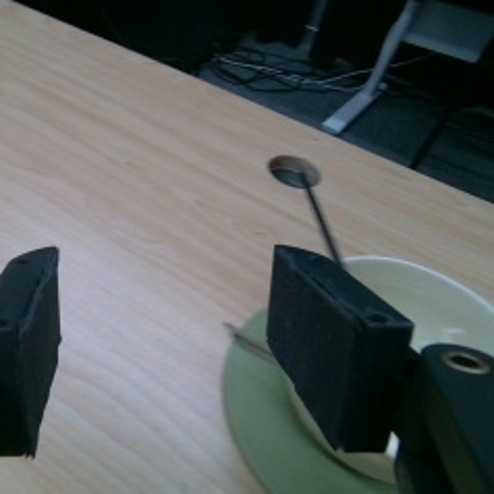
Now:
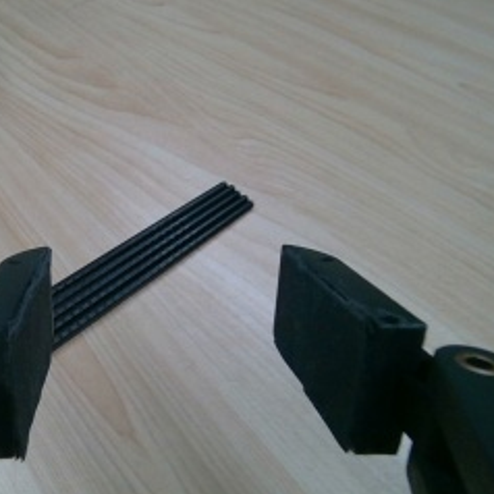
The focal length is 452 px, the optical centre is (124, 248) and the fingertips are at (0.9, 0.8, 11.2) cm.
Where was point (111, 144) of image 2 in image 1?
out of view
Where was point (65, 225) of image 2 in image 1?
out of view
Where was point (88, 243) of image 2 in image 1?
out of view
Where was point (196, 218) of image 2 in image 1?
out of view
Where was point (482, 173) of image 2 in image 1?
[124, 224]
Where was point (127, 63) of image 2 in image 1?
out of view
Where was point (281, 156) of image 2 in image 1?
out of view
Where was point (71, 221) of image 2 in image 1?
out of view
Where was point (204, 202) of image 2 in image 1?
out of view
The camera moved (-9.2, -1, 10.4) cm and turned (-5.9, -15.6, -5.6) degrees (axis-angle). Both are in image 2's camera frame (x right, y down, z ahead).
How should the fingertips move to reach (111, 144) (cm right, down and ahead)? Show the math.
In image 1: out of view, so can't triangulate
Depth by eye: about 27.8 cm
Right of the camera = (x - centre x) * depth / focal length = (111 - 124) * 27.8 / 452 = -0.8 cm
Down from the camera = (y - centre y) * depth / focal length = (144 - 248) * 27.8 / 452 = -6.4 cm
From the fingertips = (right, down, depth) - fingertips = (-0.8, -6.4, 27.8) - (0.9, 0.8, 11.2) = (-1.7, -7.2, 16.6) cm
Between the fingers? no
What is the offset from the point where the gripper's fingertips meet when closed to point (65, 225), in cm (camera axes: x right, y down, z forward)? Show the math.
In image 1: out of view, so can't triangulate
Depth by eye: about 24.3 cm
Right of the camera = (x - centre x) * depth / focal length = (65 - 124) * 24.3 / 452 = -3.2 cm
Down from the camera = (y - centre y) * depth / focal length = (225 - 248) * 24.3 / 452 = -1.2 cm
From the fingertips = (right, down, depth) - fingertips = (-3.2, -1.2, 24.3) - (0.9, 0.8, 11.2) = (-4.1, -2.0, 13.1) cm
Between the fingers? no
